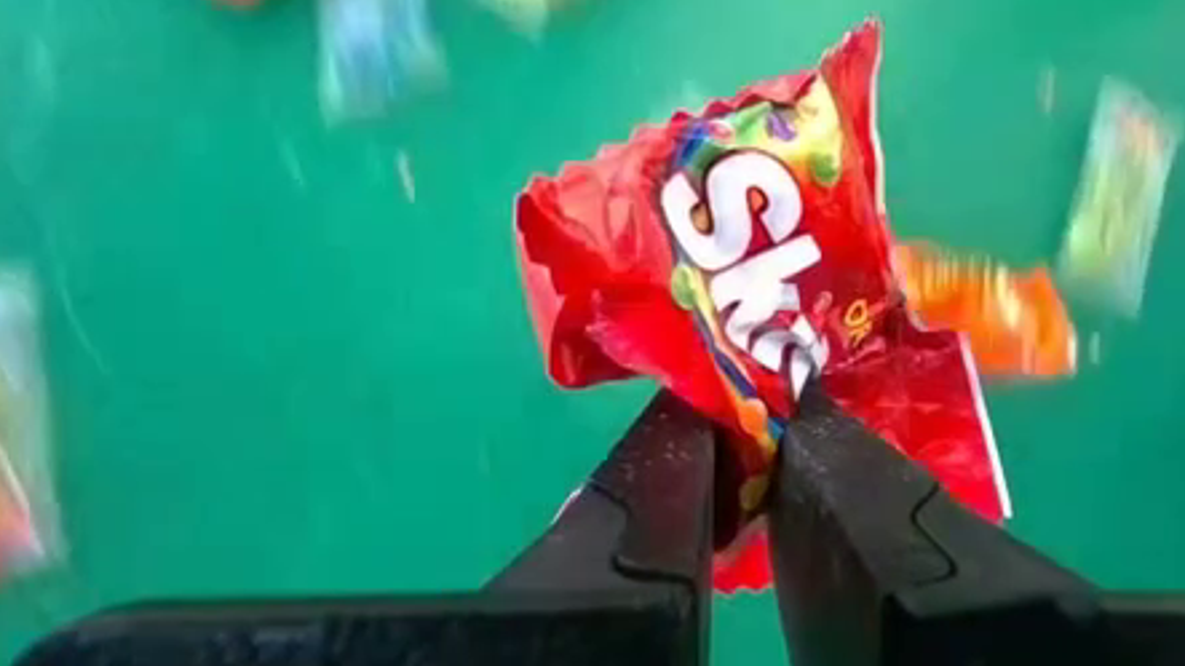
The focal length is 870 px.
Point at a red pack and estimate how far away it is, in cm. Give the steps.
Position in the image: (707, 271)
Endpoints: (551, 376), (894, 281)
Size in pixels = √((894 - 551)² + (376 - 281)²) = 356 px
Physical size ≈ 4.2 cm
Distance = focal length × physical size / size in pixels = 870 × 4.2 / 356 = 10.3 cm
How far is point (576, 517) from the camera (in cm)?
7.0
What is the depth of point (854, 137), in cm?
10.1
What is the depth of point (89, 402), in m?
0.23
